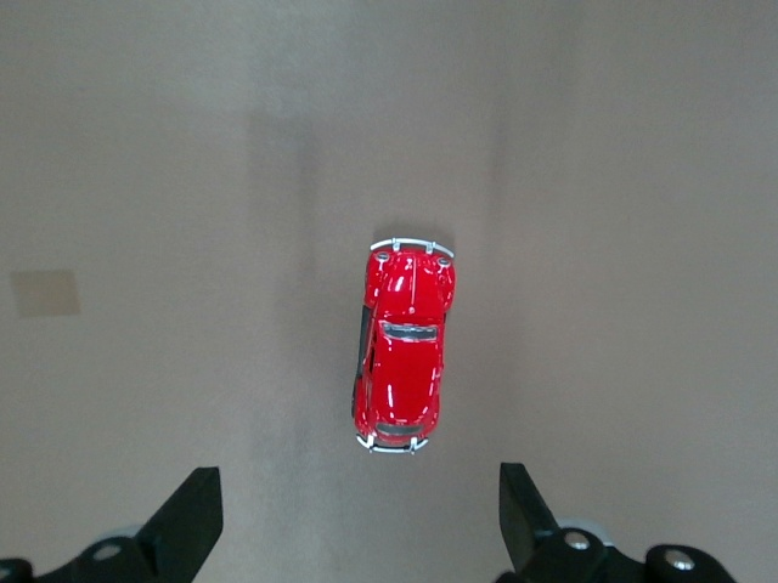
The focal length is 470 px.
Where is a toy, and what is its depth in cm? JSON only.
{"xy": [409, 276], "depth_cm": 23.0}
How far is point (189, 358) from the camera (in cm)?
25.0
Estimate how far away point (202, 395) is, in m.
0.254
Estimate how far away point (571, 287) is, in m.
0.265
